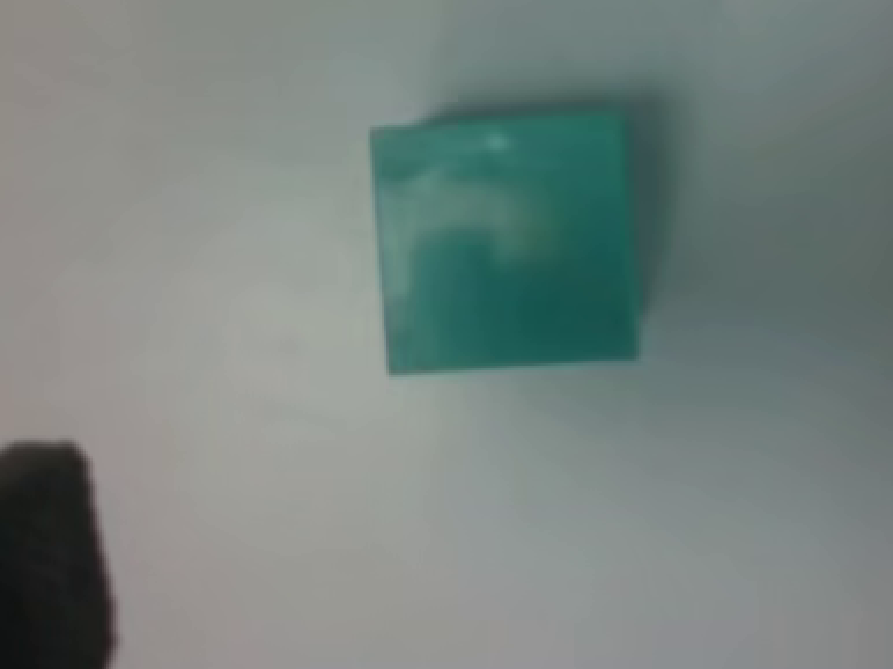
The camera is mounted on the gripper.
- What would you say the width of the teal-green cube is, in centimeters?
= 4.1
